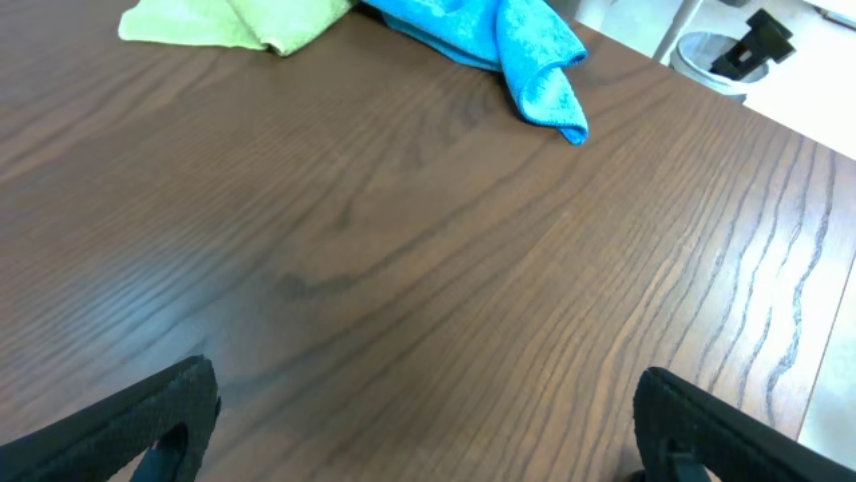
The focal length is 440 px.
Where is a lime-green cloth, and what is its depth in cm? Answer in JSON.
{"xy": [250, 24], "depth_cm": 36.1}
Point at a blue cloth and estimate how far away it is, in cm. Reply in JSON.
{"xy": [510, 38], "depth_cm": 34.4}
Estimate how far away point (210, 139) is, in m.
0.31
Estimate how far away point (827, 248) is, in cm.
30.5
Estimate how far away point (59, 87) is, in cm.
32.4
